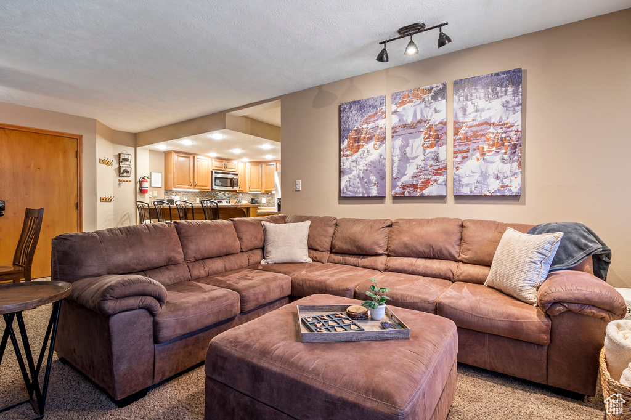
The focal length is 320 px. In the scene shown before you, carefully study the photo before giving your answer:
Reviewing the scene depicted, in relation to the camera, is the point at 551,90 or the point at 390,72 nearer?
the point at 551,90

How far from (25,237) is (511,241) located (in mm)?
4213

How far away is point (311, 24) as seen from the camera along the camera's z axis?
8.25 ft

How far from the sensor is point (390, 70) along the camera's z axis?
3.29m

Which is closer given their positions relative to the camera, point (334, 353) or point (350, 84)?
point (334, 353)

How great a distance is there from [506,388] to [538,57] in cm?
249

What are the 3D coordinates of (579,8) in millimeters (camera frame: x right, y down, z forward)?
(1889, -1443, 2273)

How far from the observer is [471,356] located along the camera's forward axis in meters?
1.97

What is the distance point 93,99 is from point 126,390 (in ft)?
13.1

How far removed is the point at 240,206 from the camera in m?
5.27

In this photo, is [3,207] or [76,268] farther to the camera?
[3,207]

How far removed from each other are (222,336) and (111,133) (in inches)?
232

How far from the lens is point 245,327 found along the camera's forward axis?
1542 millimetres

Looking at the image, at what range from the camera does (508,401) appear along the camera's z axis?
5.59ft

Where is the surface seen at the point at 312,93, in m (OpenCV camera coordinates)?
(-0.04, -1.41, 3.84)

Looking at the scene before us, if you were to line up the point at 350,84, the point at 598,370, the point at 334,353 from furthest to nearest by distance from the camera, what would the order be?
the point at 350,84
the point at 598,370
the point at 334,353

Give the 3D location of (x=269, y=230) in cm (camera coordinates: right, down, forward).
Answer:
(-47, 21, 325)

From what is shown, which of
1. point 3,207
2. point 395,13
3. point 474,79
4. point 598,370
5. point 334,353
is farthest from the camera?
point 3,207

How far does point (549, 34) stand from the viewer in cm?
254

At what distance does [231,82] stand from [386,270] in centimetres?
272

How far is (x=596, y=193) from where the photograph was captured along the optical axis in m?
2.37

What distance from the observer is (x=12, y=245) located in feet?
14.2

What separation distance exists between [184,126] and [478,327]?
517cm
